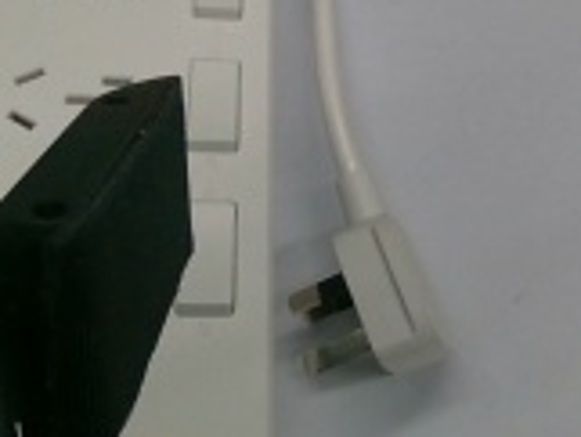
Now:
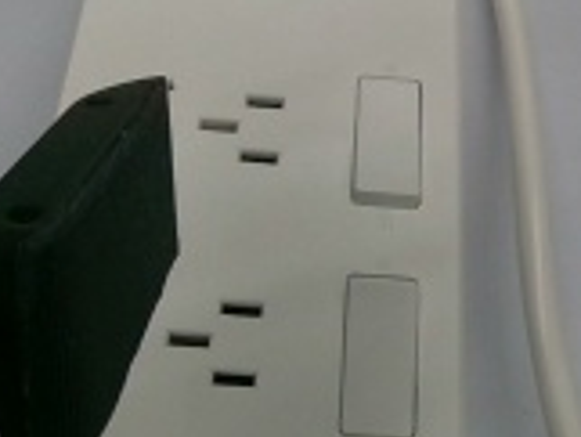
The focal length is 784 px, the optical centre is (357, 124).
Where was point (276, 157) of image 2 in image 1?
out of view
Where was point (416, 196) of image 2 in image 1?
[238, 14]
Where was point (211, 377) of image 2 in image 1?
hidden
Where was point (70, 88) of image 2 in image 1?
out of view
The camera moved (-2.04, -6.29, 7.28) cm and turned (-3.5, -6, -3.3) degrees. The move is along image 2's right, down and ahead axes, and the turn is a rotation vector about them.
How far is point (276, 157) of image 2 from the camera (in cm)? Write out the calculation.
In image 1: out of view, so can't triangulate
Depth by eye ≈ 16.2 cm
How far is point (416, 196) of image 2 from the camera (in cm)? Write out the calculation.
In image 1: (238, 14)
Lens distortion: small
Without the rotation = (238, 14) rotated by (3.5, 6, 3.3) degrees = (328, -38)
Shift in y = -38 − 196 = -234 px
Pixels from centre = -38 − 124 = -162 px
Depth = (focal length × move down − pixels from centre × move ahead) ÷ shift = (784 × (-6.29) − (-162) × 7.28) ÷ (-234) = (-4931.36 − (-1179.36)) ÷ (-234) = -3752 ÷ (-234) = 16.0 cm
